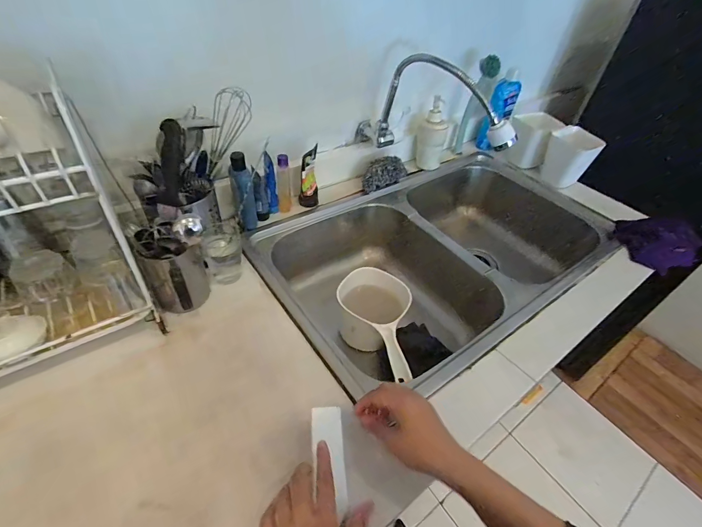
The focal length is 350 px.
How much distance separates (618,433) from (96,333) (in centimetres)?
176.0

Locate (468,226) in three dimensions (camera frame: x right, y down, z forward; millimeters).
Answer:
(368, -115, 1093)

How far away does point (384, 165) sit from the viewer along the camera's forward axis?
0.840 meters

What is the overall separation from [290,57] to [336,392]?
0.789 meters

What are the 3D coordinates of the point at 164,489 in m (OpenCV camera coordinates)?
(-0.216, 0.262, 0.404)

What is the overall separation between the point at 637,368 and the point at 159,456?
6.376ft

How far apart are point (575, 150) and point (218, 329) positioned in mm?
968

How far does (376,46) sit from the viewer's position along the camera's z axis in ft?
2.616

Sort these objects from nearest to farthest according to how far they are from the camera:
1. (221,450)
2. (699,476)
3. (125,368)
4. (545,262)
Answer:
1. (221,450)
2. (125,368)
3. (545,262)
4. (699,476)

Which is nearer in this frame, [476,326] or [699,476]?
[476,326]

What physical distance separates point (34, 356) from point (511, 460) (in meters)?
1.472

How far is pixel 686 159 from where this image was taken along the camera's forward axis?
2.161ft

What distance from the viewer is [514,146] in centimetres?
98.0

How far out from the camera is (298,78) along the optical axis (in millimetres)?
873

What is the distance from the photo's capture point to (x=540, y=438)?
149.8 cm

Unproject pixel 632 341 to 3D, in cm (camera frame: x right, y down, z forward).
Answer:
(129.4, 36.0, 160.9)

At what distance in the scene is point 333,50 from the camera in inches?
32.19

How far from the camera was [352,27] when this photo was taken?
2.569ft

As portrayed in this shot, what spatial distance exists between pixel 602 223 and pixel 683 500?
115.7 centimetres

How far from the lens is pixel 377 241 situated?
34.43 inches

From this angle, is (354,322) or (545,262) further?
(545,262)

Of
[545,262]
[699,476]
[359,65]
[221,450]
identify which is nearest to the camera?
[221,450]
